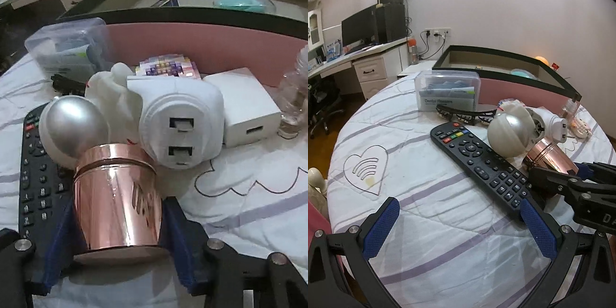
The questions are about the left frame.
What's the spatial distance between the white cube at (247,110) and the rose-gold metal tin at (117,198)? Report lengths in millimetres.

90 mm

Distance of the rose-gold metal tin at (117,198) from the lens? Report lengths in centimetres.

9.5 cm

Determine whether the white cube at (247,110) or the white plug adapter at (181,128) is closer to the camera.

the white plug adapter

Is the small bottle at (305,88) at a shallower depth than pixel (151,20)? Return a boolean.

true

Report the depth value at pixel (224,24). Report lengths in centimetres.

13.6 cm

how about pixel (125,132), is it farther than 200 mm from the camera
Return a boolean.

false

